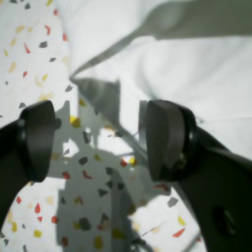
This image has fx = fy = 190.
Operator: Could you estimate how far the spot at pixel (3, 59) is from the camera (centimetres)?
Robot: 21.2 centimetres
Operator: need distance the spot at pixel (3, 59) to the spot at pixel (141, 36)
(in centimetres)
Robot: 16.3 centimetres
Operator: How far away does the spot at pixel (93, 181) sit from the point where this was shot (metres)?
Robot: 0.196 metres
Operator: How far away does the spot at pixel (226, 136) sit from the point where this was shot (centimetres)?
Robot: 16.8 centimetres
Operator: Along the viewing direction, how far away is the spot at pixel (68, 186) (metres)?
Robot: 0.204 metres
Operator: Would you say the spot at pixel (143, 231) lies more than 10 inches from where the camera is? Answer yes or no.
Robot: no
